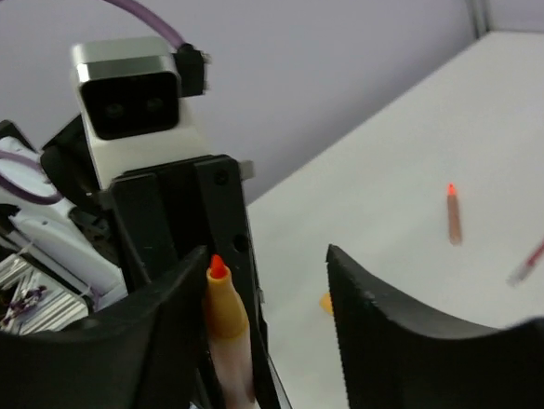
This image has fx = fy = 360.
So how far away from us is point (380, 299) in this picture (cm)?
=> 9.1 centimeters
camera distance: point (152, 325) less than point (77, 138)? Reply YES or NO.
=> YES
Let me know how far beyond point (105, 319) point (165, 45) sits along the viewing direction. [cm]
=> 8.3 centimeters
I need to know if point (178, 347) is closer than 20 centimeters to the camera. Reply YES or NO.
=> YES
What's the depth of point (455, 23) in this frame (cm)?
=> 78.0 centimeters
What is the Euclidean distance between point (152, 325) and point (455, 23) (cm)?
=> 91.8 centimeters
